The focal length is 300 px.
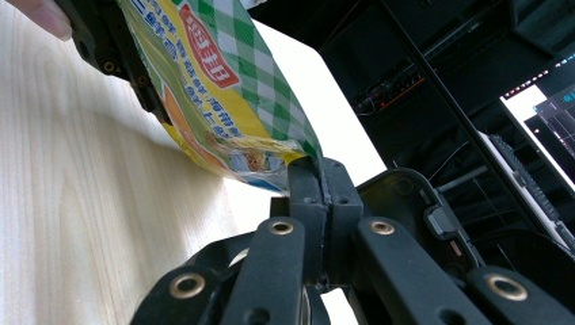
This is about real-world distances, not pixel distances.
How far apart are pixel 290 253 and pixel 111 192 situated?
0.191 m

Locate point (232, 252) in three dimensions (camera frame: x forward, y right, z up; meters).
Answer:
(0.144, -0.026, -0.044)

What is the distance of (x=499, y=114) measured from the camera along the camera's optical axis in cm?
172.7

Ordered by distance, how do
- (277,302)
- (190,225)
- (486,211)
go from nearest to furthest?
(277,302) → (190,225) → (486,211)

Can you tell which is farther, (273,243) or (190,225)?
(190,225)

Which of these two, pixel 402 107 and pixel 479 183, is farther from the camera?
pixel 402 107

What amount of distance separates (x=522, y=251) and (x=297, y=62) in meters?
0.982

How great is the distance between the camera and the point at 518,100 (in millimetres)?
1381

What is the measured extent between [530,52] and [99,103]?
195.2 cm

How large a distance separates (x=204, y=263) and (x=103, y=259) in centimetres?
10.4

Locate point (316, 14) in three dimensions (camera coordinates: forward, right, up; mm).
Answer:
(1422, 147, 726)

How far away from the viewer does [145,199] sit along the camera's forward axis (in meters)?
0.222

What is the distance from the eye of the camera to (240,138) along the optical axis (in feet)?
0.429

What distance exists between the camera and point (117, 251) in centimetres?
19.1

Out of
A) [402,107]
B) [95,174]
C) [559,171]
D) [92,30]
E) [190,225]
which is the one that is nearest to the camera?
[92,30]

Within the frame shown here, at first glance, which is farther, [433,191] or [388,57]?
[388,57]

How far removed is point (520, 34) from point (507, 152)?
2.567ft

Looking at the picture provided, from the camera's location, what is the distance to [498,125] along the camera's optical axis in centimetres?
175.9

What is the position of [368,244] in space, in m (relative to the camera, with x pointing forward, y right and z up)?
(0.067, 0.019, -0.018)

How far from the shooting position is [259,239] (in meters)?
0.068

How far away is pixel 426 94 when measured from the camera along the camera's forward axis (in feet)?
6.095

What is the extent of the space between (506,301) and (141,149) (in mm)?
250

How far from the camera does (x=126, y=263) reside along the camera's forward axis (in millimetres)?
191
